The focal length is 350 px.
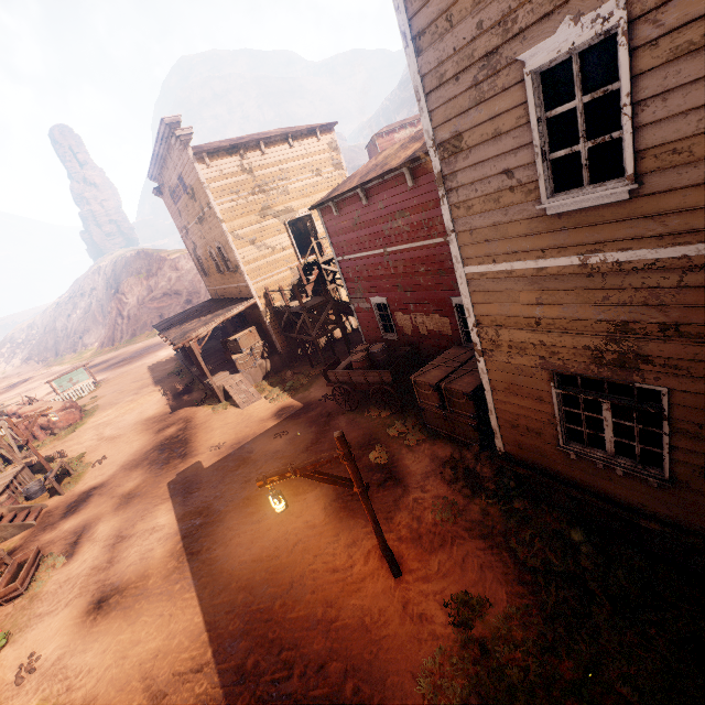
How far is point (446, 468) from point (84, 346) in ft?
241

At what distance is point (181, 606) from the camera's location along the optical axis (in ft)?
25.7

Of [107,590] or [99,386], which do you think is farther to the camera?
[99,386]

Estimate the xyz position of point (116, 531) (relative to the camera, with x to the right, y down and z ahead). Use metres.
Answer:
(-7.50, 5.68, 11.19)

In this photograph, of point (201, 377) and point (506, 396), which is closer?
point (506, 396)

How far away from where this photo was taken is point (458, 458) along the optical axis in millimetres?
8586

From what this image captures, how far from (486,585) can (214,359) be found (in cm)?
2058

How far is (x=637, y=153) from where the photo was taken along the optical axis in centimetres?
350

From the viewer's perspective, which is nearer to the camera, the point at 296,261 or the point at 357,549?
the point at 357,549

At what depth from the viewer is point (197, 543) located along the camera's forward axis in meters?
9.47

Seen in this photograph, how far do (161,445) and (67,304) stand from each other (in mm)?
73815

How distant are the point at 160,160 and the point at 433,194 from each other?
1776 cm

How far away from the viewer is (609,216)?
12.8 ft

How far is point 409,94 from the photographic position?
78.6 m

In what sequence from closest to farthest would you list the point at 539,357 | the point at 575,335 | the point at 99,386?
the point at 575,335, the point at 539,357, the point at 99,386

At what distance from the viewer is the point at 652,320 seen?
4047mm

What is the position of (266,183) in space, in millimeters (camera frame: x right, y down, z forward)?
(-4400, -8604, 17938)

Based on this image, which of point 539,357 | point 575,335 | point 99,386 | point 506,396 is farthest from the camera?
point 99,386

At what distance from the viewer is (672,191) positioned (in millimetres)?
3426

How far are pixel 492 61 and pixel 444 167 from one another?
133cm

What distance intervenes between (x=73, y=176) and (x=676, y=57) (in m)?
105

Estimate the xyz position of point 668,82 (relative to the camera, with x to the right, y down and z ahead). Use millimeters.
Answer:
(2786, -2387, 3111)

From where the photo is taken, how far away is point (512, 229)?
485 centimetres
